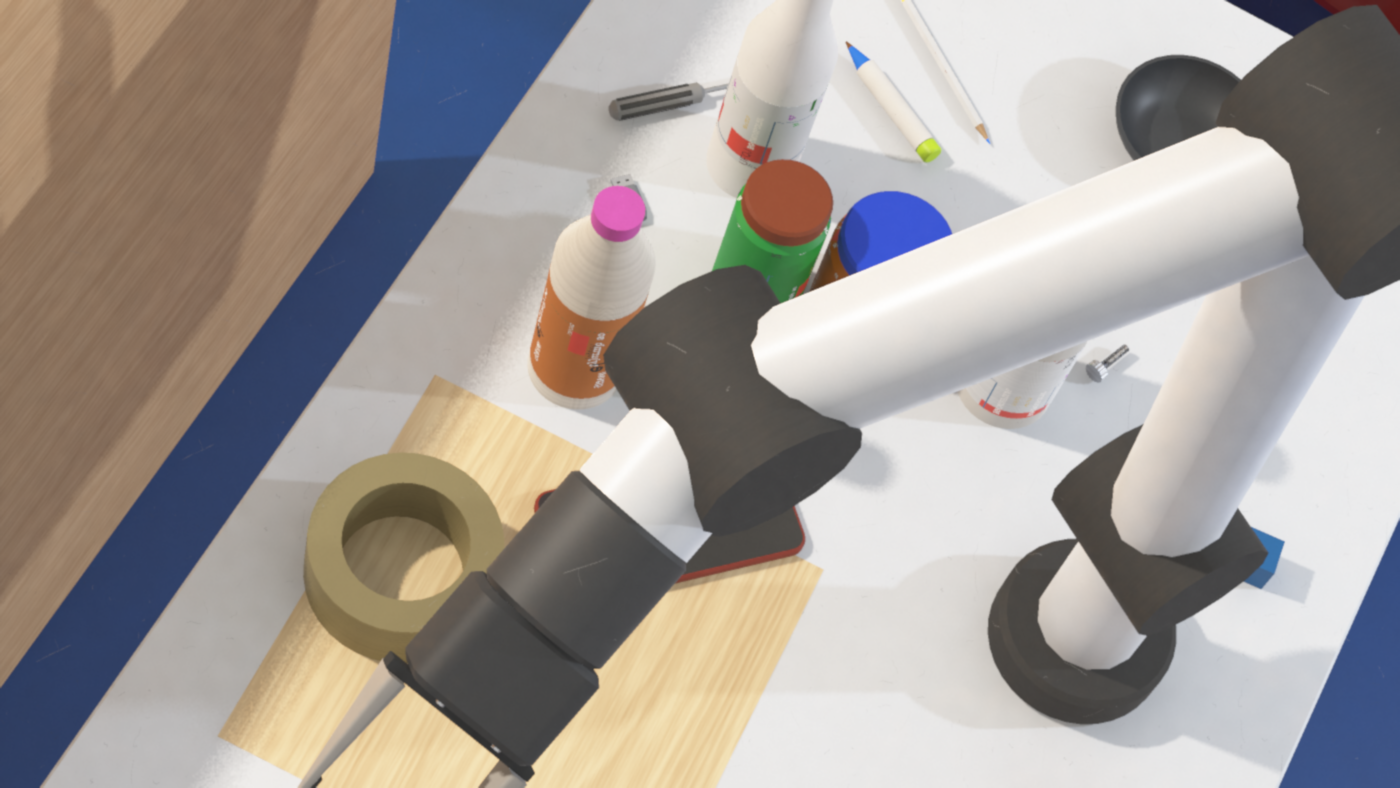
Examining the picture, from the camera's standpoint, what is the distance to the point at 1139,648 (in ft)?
5.801

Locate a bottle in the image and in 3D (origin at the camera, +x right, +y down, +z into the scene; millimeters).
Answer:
(590, 299), at (-64, -55, 1697)

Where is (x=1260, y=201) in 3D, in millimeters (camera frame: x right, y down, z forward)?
(237, -81, 1227)

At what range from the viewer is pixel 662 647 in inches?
69.03

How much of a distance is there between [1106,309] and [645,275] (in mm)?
490

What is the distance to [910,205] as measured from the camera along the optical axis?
1816 mm

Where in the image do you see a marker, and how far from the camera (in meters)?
[895, 106], 1.948 meters

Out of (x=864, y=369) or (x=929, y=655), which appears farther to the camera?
(x=929, y=655)

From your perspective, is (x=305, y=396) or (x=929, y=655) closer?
(x=929, y=655)

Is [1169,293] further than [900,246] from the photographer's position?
No

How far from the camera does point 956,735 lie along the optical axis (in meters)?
1.760

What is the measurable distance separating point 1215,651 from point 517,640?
25.68 inches

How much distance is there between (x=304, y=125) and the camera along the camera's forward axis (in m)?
2.515

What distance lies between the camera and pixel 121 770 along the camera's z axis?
166.2 cm

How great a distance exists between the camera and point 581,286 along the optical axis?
5.558ft

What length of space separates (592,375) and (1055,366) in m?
0.286

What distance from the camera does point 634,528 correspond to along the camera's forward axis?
4.281 feet

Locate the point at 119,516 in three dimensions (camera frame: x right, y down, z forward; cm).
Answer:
(-52.4, 11.0, 261.4)

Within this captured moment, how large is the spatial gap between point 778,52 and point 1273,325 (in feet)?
1.715
